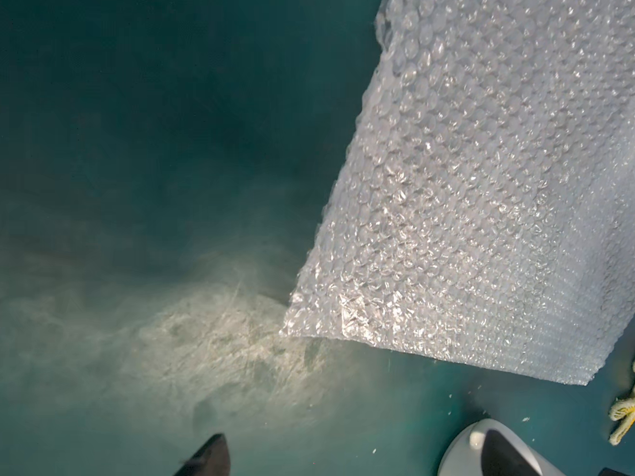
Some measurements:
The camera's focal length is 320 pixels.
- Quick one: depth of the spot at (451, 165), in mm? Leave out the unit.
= 163
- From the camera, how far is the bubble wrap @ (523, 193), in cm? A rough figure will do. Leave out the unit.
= 19
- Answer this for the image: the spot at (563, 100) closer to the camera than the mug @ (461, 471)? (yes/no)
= yes
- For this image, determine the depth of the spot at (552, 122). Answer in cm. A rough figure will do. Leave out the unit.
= 19
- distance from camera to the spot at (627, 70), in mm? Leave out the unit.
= 200
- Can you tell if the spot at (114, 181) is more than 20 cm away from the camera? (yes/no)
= no
